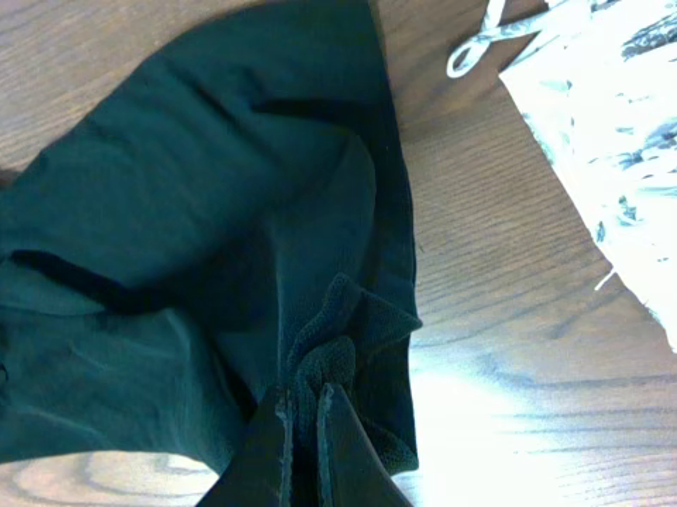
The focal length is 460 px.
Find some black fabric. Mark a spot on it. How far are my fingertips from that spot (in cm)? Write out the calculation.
Where the fingertips would meet: at (304, 419), depth ≈ 9.5 cm
Black fabric: at (177, 276), depth ≈ 39.2 cm
Forward = object depth - fingertip depth = 39.2 - 9.5 = 29.7 cm
Right of the fingertips ≈ -11.0 cm
Down from the fingertips ≈ -1.3 cm
Straight-line distance = √(forward² + right² + down²) = √(29.7² + (-11.0)² + (-1.3)²) = 31.7 cm
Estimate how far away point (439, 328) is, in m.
0.352
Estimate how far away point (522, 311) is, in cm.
33.5
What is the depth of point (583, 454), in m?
0.338
